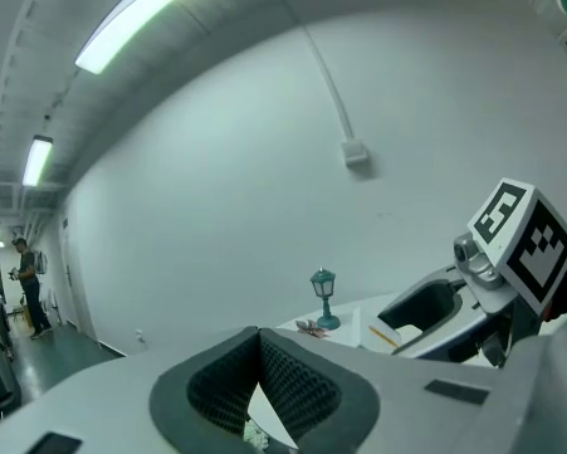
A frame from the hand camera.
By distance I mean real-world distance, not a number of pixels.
[request] What's the straight distance from pixel x=204, y=176 over to pixel x=402, y=210? Roughly is fine.
[reply] Approximately 968 millimetres
[request] Say the depth of pixel x=402, y=210. Roughly is fine.
[reply] Approximately 718 millimetres
[request] Which lies at a shorter distance from the camera: pixel x=377, y=294 or pixel x=167, y=213?
[reply] Pixel x=377, y=294
[request] What's the z-distance of pixel x=414, y=131 from the camera? Roughly is fine.
[reply] Approximately 692 millimetres
[request] Which is farther out, pixel x=214, y=191 or pixel x=338, y=288?
[reply] Pixel x=214, y=191
[request] What's the length of the vector from pixel x=414, y=131 to pixel x=338, y=288? Roughly is fine.
[reply] Approximately 734 millimetres
[request] What is the depth value of pixel x=204, y=176? Roughly is fine.
[reply] Approximately 973 millimetres
